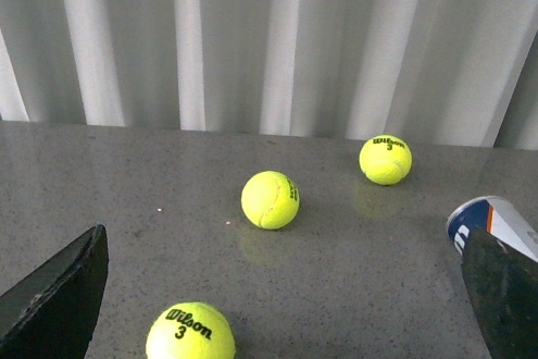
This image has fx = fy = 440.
find the forward offset of the ball at pixel column 190, row 343 from the fingertips along the approach axis
A: 12.5 cm B: 26.4 cm C: 55.8 cm
-> A
Horizontal and vertical move so the jaws point at the ball at pixel column 190, row 343?
A: left by 4.6 cm, then down by 20.6 cm B: right by 4.6 cm, then up by 20.6 cm C: left by 4.6 cm, then up by 20.6 cm D: right by 4.6 cm, then down by 20.6 cm
-> A
